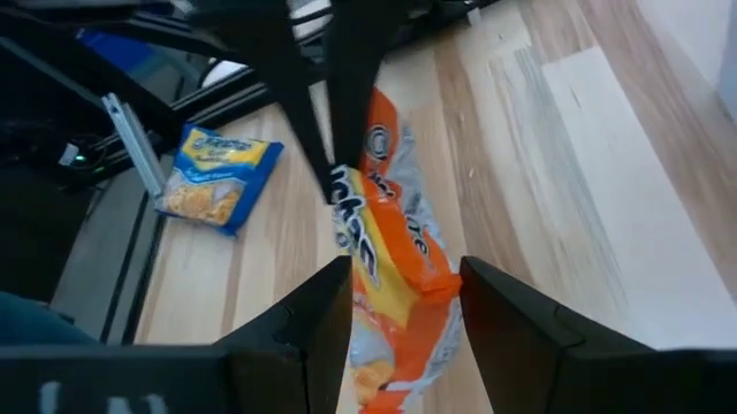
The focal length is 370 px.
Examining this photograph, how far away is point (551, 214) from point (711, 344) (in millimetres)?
106

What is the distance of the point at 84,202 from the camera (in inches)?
92.60

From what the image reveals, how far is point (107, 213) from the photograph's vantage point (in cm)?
228.1

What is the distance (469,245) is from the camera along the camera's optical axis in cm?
27.1

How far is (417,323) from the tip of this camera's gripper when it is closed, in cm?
2.4

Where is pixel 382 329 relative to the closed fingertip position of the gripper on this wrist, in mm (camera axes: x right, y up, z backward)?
(-7, -22, -17)

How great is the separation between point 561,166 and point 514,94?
8.1 centimetres

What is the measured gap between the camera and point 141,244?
196.0cm

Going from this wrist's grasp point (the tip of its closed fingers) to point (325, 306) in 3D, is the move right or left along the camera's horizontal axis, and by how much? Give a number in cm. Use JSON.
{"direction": "left", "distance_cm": 2.0}

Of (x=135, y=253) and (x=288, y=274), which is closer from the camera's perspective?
(x=288, y=274)

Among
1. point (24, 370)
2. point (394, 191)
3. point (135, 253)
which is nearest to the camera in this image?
point (24, 370)

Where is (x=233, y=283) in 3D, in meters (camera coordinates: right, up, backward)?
(-0.138, -0.073, -0.363)

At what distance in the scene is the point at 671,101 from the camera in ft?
0.818

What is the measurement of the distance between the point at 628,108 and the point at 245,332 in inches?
11.68

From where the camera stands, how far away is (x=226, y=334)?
13.33 inches

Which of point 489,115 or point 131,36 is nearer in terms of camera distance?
point 489,115

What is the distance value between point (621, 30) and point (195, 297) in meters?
0.452

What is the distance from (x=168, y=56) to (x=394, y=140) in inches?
95.92

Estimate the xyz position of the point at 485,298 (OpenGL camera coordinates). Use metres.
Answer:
(0.025, -0.020, -0.084)

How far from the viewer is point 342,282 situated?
8.5cm

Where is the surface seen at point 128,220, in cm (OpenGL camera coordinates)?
(-141.4, -6.3, -212.6)

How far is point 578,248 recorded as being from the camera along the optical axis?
0.775ft

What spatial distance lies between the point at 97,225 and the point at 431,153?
8.611ft

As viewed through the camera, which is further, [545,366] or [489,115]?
[489,115]

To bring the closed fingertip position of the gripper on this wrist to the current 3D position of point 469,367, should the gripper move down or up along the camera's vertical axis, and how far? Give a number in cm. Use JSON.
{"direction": "down", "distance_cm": 8.2}

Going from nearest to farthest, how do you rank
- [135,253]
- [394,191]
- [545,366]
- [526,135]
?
1. [545,366]
2. [394,191]
3. [526,135]
4. [135,253]

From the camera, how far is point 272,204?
0.388 m
